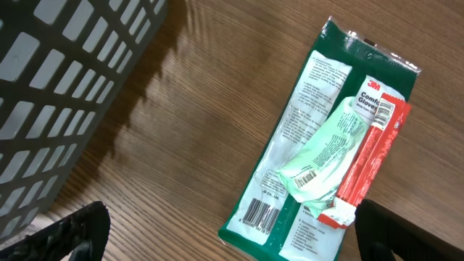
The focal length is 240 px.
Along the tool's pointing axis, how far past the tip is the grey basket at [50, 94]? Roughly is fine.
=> About 10 cm
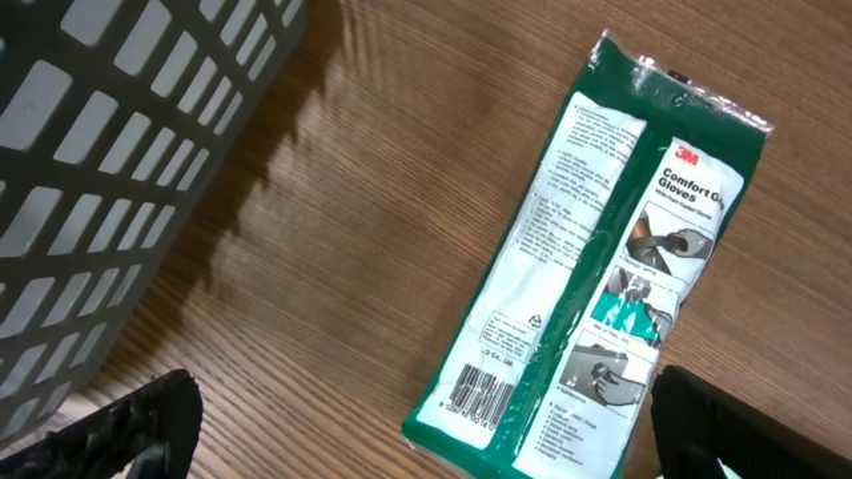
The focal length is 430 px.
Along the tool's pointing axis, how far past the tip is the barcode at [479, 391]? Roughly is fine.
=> About 13 cm
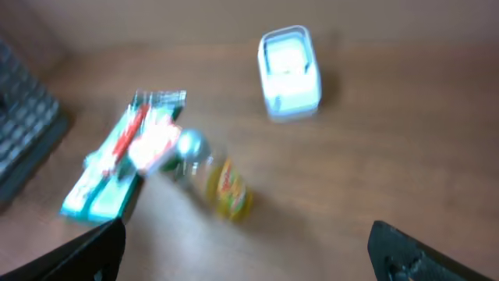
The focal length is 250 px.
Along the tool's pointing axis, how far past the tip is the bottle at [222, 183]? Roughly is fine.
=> About 17 cm
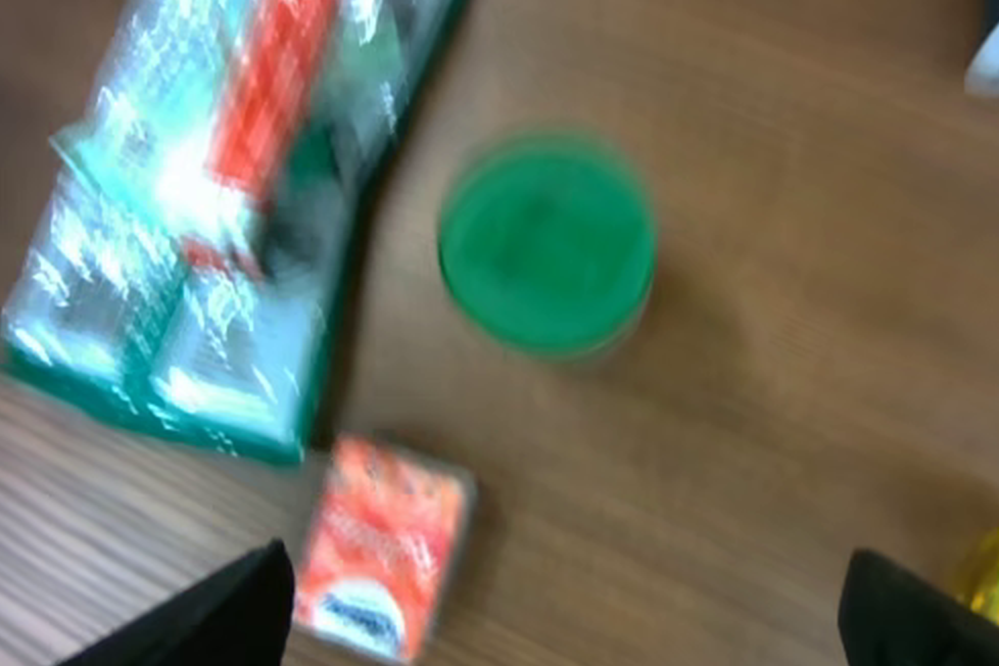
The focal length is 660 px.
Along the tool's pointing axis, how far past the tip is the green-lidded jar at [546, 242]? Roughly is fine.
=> About 12 cm
